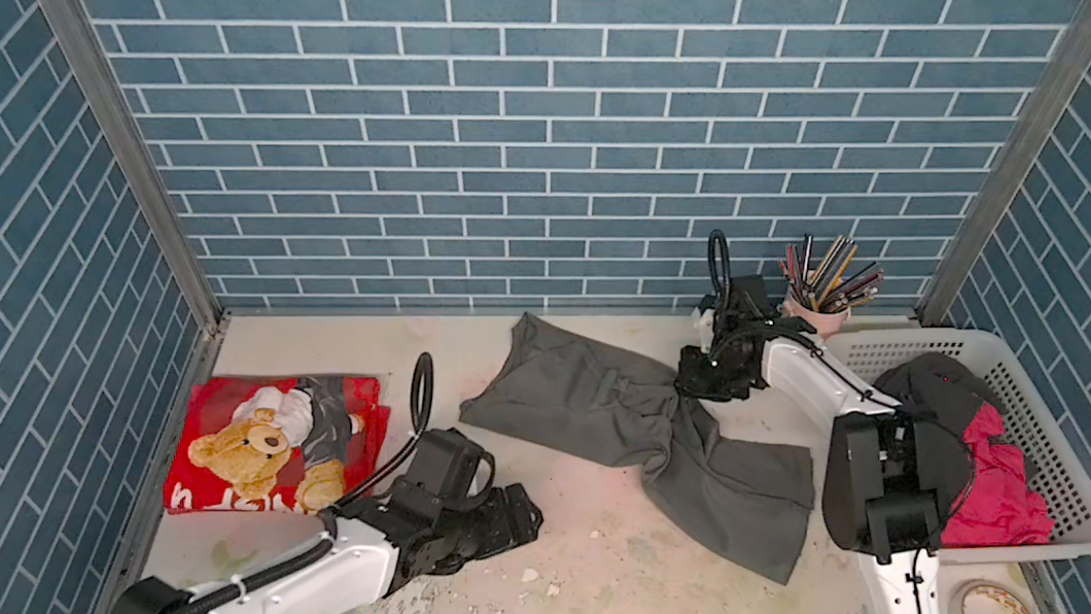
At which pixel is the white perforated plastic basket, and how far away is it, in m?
(1082, 524), 0.914 m
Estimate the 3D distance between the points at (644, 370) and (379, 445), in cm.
41.0
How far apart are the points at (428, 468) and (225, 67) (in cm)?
60.7
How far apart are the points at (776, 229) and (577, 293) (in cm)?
32.5
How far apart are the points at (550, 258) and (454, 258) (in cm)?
15.1
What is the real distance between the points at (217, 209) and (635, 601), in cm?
81.3
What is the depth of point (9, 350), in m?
0.798
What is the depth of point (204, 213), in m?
1.121
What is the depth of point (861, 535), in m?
0.680
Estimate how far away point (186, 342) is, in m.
1.213
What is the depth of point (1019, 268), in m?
1.063
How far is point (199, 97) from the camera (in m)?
0.980
